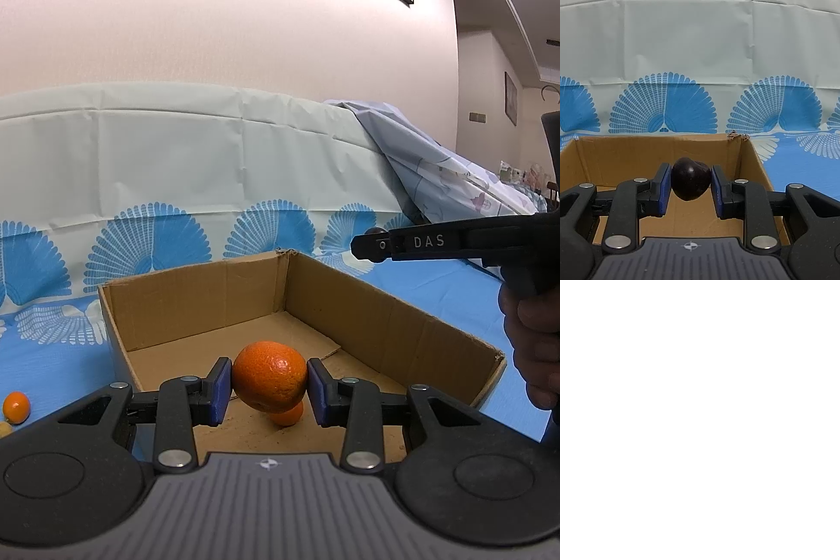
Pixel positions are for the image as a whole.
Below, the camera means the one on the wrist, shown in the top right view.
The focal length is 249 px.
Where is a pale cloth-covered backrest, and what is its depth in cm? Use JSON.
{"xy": [694, 39], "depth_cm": 60.2}
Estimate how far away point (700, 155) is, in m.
0.40
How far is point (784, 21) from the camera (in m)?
0.60
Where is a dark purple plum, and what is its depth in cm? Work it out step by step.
Position in the image: (691, 182)
Edges: (683, 200), (696, 161)
Span in pixels = √((696 - 683)² + (200 - 161)²) = 41 px
Physical span ≈ 2.2 cm
Distance from the camera = focal length · physical span / span in pixels = 249 · 2.2 / 41 = 13.4 cm
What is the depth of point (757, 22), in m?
0.60
